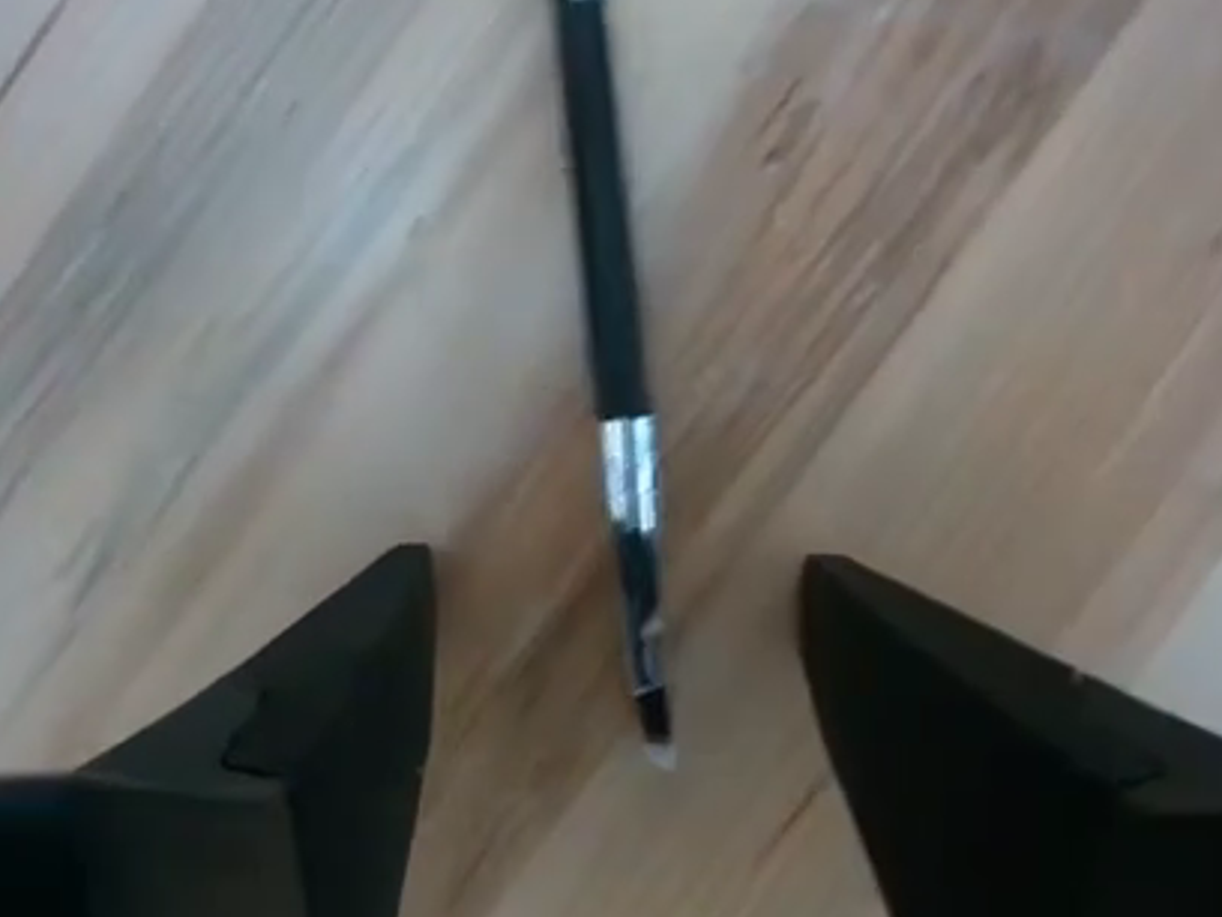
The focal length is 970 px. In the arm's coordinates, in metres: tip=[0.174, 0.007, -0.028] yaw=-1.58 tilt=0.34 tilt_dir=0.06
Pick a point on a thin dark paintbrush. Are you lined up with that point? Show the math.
Thin dark paintbrush: at (618, 364)
Spot straight below the gripper: (638, 597)
Gap right in the image ≈ -0.003 m
Gap up in the image ≈ 0.026 m
Image right, in the arm's axes = (cos(yaw), sin(yaw)) = (cos(-1.58), sin(-1.58)) = (-0.009, -1.000)
Image up, in the arm's axes = (-sin(yaw), cos(yaw)) = (1.000, -0.009)
Move = gap right × image right + gap up × image up = -0.003 × (-0.009, -1.000) + 0.026 × (1.000, -0.009) = (0.026, 0.003) m
Goal = tip + move = (0.174, 0.007) + (0.026, 0.003) = (0.200, 0.010) m
Distance to move = √(0.026² + 0.003²) = 0.026 m
Lined up (within 0.02 m)? 0.026 ≥ 0.02, so no
